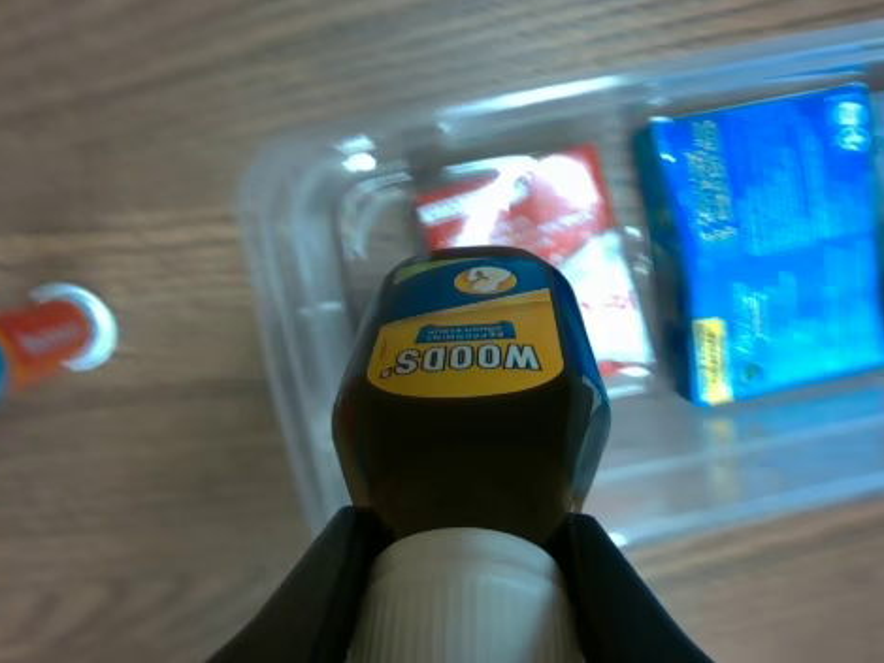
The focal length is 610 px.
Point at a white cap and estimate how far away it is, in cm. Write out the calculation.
Pixel: (464, 605)
Edge pixels: (364, 595), (566, 595)
Size in pixels = 566 − 364 = 202 px
True size ≈ 2.5 cm
Depth = focal length × true size ÷ size in pixels = 610 × 2.5 ÷ 202 = 7.5 cm
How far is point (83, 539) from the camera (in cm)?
27.3
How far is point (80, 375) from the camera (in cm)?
26.0
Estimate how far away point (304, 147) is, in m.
0.25
